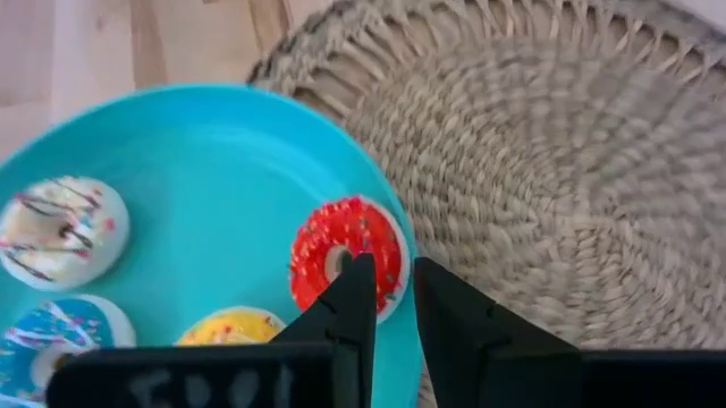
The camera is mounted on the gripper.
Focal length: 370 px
line length the teal plate seen at (204, 159) to the spot at (45, 348) (mm):
93
the spot at (442, 185) depth (from camera) (mm):
184
the teal plate seen at (204, 159) z-depth (mm):
172
Euclidean distance the spot at (278, 185) to the spot at (442, 185) (mm):
80
